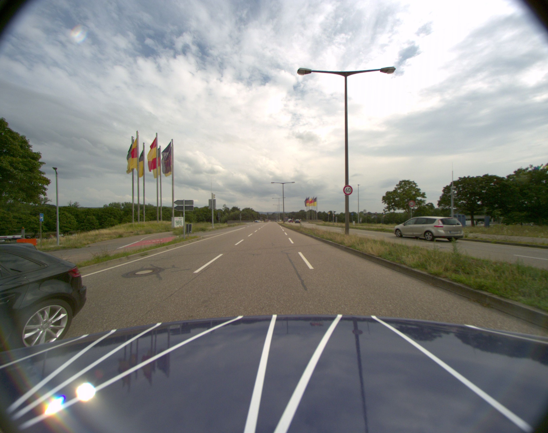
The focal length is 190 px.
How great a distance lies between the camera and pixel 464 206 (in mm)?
38094

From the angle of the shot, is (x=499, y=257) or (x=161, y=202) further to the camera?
(x=161, y=202)

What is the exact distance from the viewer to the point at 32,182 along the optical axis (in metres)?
16.5

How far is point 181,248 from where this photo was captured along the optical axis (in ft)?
38.3

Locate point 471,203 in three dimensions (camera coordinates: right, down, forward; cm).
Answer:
(3833, -301, 3756)

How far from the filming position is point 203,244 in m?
13.3

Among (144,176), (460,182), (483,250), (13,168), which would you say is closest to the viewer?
(483,250)

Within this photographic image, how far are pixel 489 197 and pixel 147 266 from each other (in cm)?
5253

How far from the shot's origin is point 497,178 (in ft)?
118

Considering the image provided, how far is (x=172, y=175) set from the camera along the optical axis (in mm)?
42977

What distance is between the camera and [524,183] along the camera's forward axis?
37.1m

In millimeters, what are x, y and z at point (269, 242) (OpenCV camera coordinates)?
(-359, 1634, 13155)

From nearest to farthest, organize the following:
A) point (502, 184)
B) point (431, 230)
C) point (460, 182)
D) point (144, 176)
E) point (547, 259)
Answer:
1. point (547, 259)
2. point (431, 230)
3. point (502, 184)
4. point (460, 182)
5. point (144, 176)

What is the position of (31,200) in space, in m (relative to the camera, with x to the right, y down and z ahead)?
(-21.86, -1.62, 17.26)

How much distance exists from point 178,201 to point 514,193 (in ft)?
180

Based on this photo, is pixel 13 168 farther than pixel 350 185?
Yes

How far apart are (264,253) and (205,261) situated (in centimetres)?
268

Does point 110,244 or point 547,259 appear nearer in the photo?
point 547,259

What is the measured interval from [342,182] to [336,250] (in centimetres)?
447

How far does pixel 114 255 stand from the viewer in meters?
9.28

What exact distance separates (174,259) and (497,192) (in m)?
55.4

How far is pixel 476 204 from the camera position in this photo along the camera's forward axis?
4200 centimetres

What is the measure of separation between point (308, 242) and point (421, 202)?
138 ft
